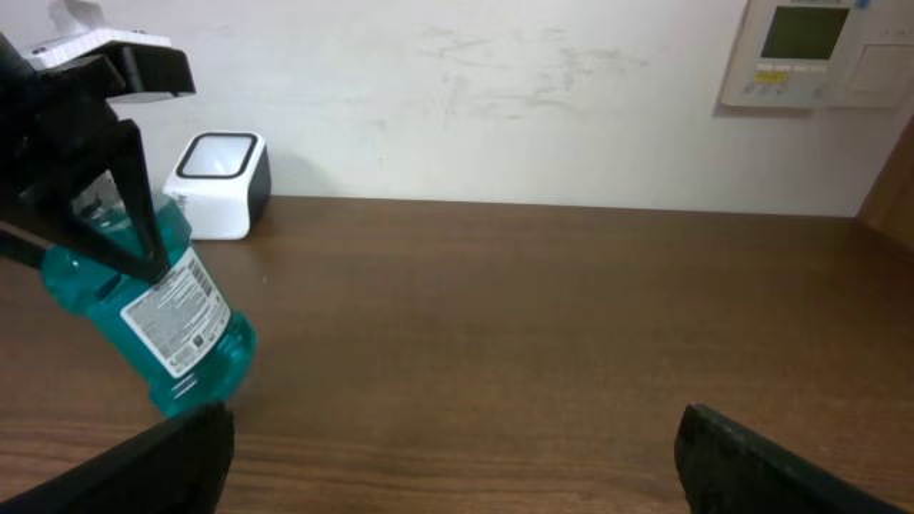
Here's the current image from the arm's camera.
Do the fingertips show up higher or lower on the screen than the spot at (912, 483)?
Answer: higher
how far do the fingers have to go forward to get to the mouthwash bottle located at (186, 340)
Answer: about 15.1 cm
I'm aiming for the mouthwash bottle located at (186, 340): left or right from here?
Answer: left
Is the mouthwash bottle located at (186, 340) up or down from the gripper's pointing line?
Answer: down
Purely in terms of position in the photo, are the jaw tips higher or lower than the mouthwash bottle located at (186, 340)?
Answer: lower
